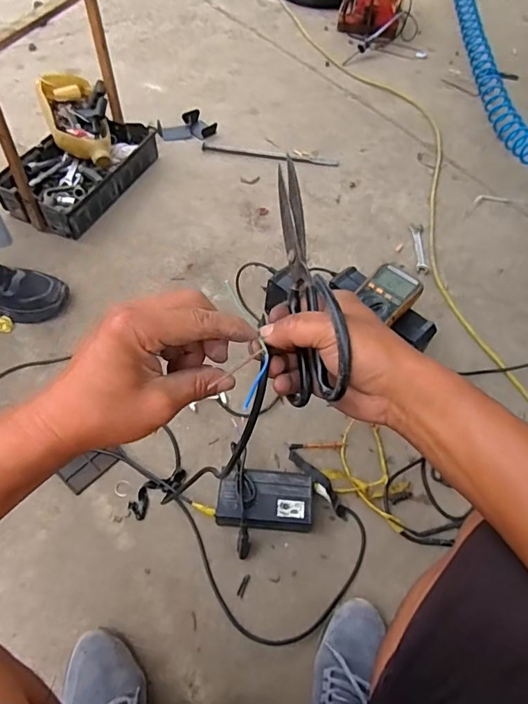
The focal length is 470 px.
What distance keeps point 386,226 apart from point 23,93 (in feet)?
3.253

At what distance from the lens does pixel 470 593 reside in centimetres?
32.2

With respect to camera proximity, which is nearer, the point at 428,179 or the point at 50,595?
the point at 50,595

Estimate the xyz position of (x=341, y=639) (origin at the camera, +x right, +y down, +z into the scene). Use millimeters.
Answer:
(101, 371, 606)

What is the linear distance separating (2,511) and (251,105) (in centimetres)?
122.1

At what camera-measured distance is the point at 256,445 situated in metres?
0.791

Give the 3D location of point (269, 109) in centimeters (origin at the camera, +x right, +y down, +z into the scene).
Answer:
(1.5, -63.5, 122.7)

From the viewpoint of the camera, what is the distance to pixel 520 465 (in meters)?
0.279

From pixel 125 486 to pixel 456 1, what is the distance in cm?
161.7

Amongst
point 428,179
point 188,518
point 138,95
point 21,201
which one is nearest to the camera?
point 188,518

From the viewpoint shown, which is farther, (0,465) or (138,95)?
(138,95)

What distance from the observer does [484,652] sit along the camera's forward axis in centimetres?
30.5

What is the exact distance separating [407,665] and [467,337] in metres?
0.657

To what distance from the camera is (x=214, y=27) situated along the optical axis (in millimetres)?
1416

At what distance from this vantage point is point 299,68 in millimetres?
1312

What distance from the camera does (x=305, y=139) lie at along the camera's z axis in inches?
45.90

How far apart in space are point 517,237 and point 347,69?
0.694m

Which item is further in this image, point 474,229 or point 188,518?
point 474,229

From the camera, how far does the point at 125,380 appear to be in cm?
27.5

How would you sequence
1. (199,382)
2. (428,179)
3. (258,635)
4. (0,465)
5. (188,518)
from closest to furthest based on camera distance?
(0,465), (199,382), (258,635), (188,518), (428,179)

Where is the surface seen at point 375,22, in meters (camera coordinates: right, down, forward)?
(0.321, -0.950, 1.354)

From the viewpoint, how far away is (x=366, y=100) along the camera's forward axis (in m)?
1.244

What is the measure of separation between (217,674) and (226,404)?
1.268 feet
